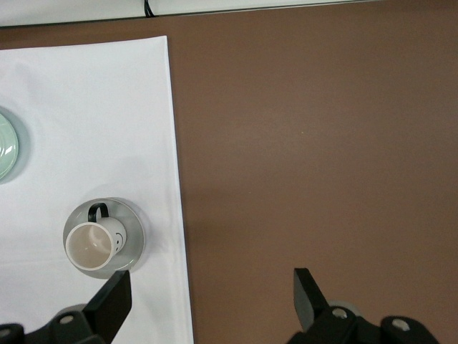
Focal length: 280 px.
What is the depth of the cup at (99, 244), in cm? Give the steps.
True size: about 10.1 cm
Edge pixels: (79, 224), (112, 257)
Apparent size = sqrt((112 - 79)^2 + (257 - 224)^2) = 47 px
Distance = focal length * true size / apparent size = 280 * 10.1 / 47 = 60.2 cm
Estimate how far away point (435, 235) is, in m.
0.618
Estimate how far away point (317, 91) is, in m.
0.609
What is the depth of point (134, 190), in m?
0.628
